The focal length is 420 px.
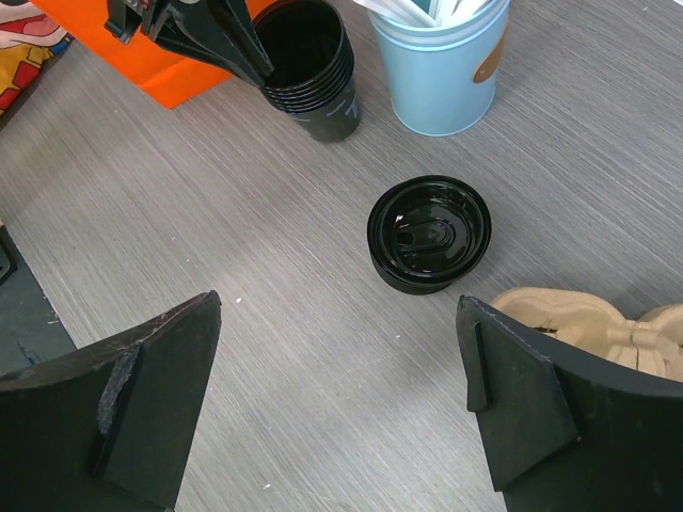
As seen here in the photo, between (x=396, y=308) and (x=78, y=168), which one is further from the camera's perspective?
(x=78, y=168)

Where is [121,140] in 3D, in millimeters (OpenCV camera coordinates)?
(-284, -148, 530)

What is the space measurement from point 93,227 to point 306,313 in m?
0.30

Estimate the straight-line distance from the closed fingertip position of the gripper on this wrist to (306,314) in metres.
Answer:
0.28

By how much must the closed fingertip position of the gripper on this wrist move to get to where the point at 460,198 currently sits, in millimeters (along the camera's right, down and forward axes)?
(94, -62, 175)

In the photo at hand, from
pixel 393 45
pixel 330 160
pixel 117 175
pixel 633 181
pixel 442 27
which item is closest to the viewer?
pixel 442 27

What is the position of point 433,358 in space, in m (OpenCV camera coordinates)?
(0.084, 0.096, 0.388)

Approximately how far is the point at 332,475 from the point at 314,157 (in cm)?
32.2

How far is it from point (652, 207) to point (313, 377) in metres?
0.35

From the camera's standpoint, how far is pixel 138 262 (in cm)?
48.8

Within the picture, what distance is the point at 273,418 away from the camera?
0.41 metres

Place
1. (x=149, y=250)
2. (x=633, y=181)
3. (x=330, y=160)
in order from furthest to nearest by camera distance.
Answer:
(x=149, y=250)
(x=330, y=160)
(x=633, y=181)

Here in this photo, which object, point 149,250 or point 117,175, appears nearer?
point 149,250

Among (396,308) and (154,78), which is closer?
(396,308)

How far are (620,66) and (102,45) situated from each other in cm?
50.1

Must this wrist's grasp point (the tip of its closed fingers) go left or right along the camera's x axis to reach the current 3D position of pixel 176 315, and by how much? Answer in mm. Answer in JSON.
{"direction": "left", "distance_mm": 44}

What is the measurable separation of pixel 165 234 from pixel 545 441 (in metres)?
0.48

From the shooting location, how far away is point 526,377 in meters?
0.09

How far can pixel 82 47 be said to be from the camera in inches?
22.80

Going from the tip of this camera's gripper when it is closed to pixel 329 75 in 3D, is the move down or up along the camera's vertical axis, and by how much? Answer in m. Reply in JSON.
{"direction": "up", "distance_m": 0.162}

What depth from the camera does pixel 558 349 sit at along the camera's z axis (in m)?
0.09

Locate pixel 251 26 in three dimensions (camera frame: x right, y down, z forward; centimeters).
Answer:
(-6.2, -15.4, 27.9)

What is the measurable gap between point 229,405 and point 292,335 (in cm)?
9.8

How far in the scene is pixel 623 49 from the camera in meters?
0.40

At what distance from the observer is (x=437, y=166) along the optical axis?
42.2 centimetres

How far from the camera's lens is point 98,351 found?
0.09m

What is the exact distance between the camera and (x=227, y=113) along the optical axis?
49.7 cm
